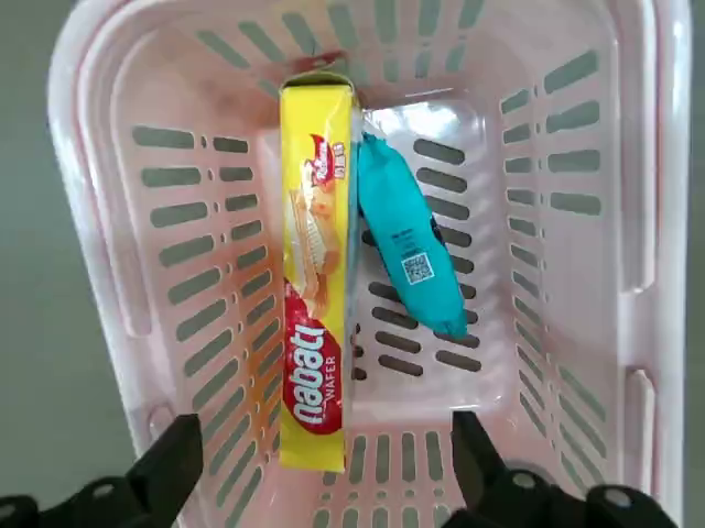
Seen from the camera, the long yellow packet at x=314, y=352 lies at a depth of 209 mm.
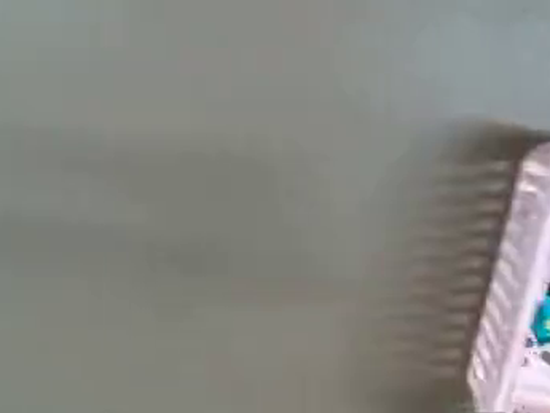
Seen from the camera, the surface at x=469, y=356 lies at a depth of 526 mm.
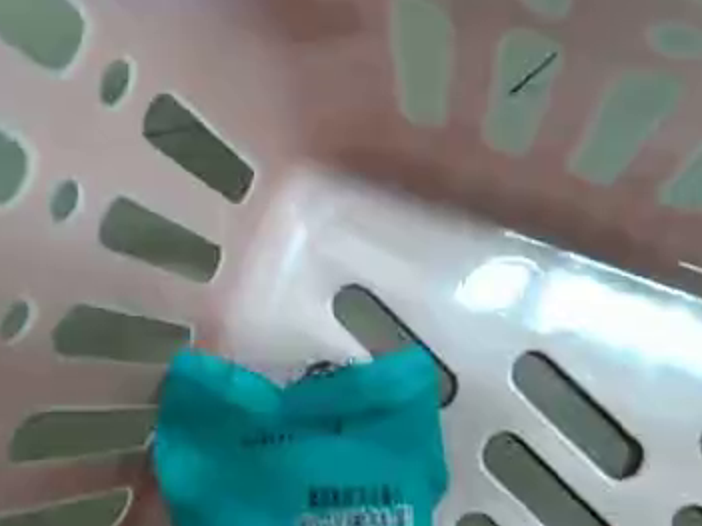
Seen from the camera, the surface at x=599, y=331 lies at a depth of 160 mm.
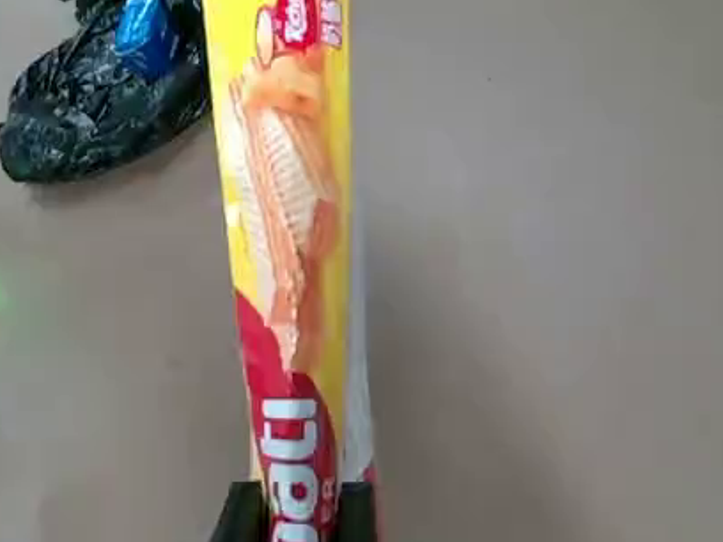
Seen from the camera, the yellow packet at x=286, y=271 lies at a depth of 114 mm.
